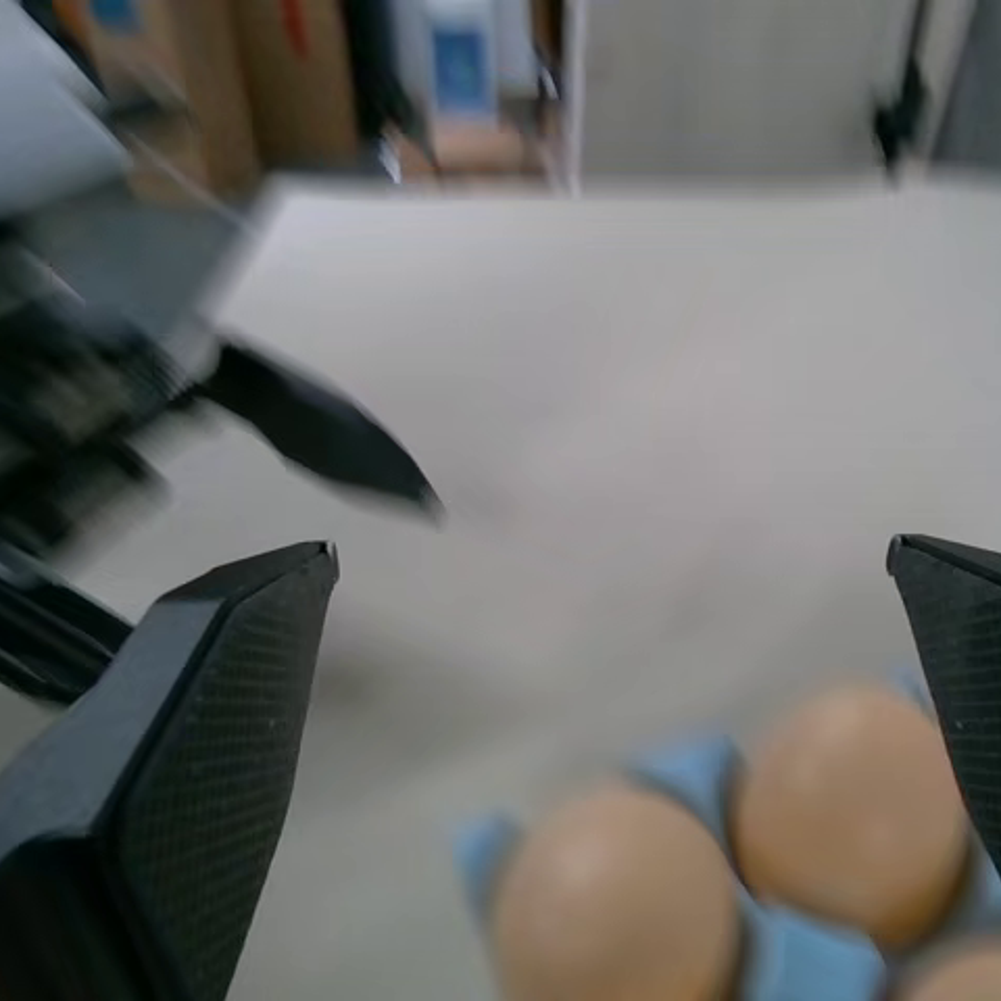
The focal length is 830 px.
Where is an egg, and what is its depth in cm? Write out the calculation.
Position in the image: (847, 828)
Opposite edges: (816, 916), (905, 698)
Span in pixels = √((905 − 816)² + (916 − 698)²) = 235 px
Physical span ≈ 4.3 cm
Distance from the camera = focal length × physical span / span in pixels = 830 × 4.3 / 235 = 15.2 cm
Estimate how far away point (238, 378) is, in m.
0.204
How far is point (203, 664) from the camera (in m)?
0.067
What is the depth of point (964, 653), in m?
0.087
